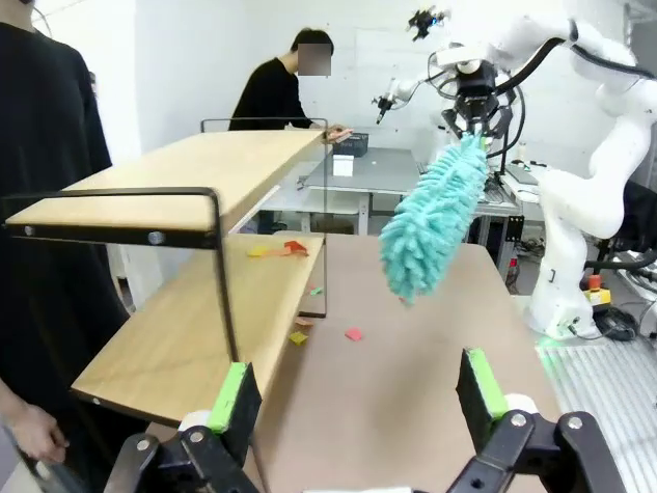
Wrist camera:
- what depth is the point at column 313, row 92 at
(Unit: centimetres)
= 314.3
- Distance between the point at column 313, row 92 and the point at column 563, row 457 please
(Unit: centimetres)
= 338.4
- Depth reading at the point at column 563, row 457? (Unit: centimetres)
= 7.5
- How far off is the point at column 591, row 476 from the point at column 480, row 415? (Unit: centimetres)
= 4.6
- In this picture, how far from the camera is the point at column 480, row 415? (Unit: centimetres)
= 10.4
- Order the point at column 159, row 275 and the point at column 69, row 133 by distance to the camera: which is closest?
= point at column 69, row 133
- Depth comparison between the point at column 591, row 476 and the point at column 111, row 219: which is farther?
= point at column 111, row 219
- Quick check: how far is the point at column 159, row 275 from the point at column 111, row 219? (Unit: centimetres)
= 174.8
